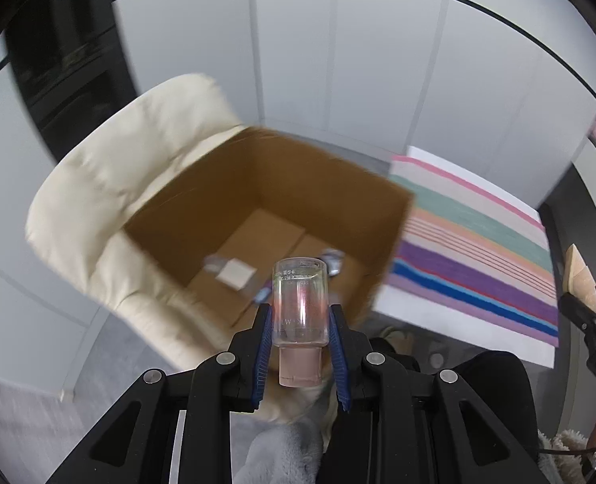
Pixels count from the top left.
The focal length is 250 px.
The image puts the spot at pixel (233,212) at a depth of 481 mm.
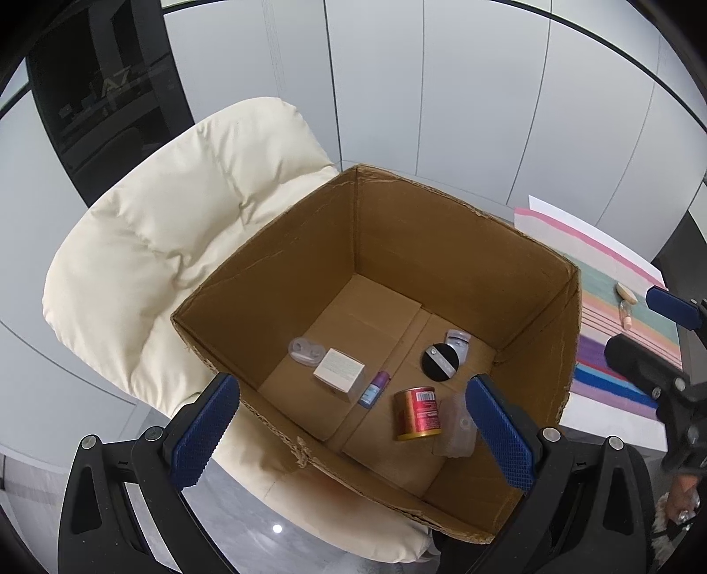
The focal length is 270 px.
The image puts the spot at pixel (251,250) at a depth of 240 mm.
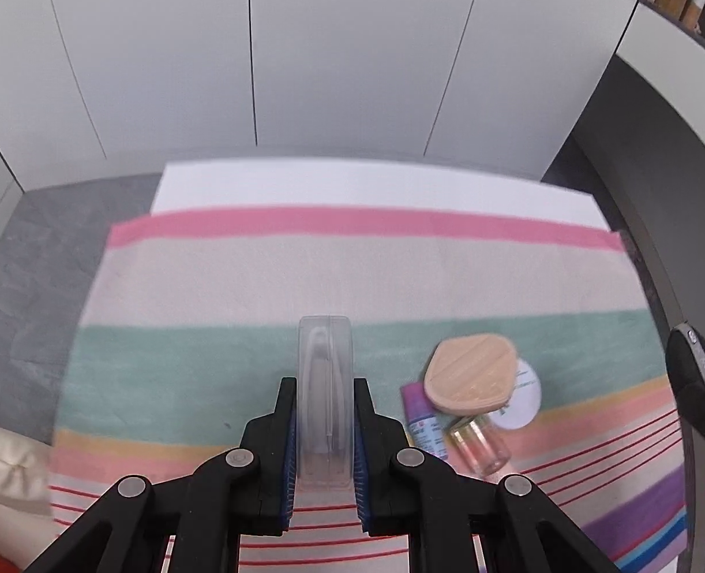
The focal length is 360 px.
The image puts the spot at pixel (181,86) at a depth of 686 mm.
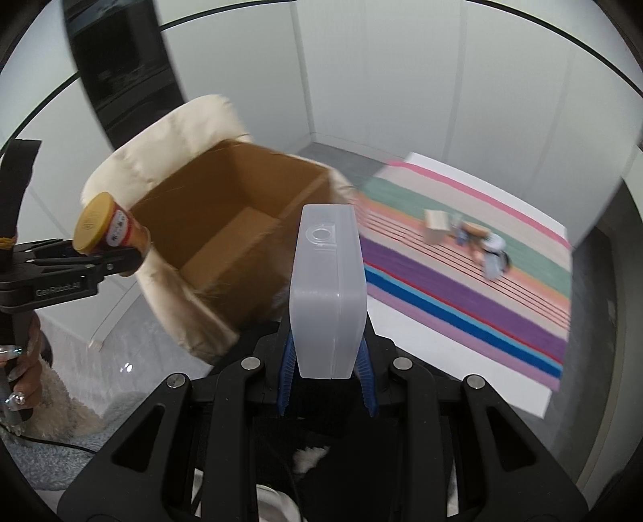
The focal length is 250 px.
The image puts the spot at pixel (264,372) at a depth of 75 mm.
